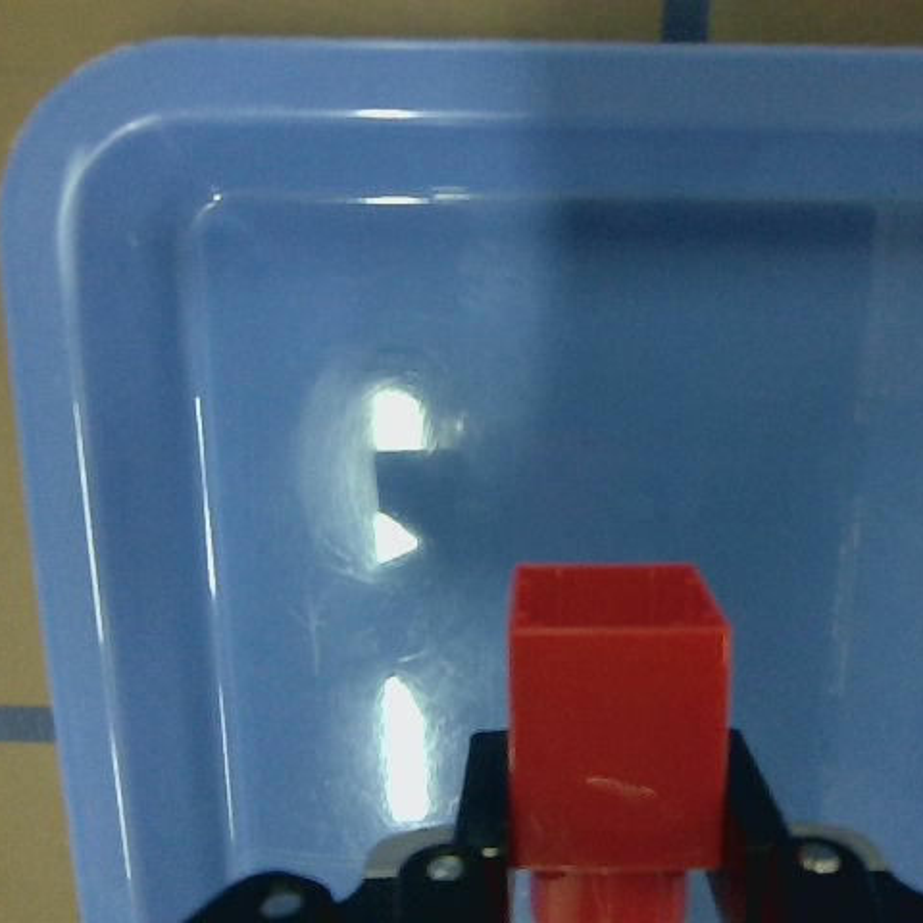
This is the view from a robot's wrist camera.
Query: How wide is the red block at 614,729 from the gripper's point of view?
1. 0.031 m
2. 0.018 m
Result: 1
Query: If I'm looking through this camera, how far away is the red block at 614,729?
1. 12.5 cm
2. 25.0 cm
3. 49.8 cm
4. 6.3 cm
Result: 1
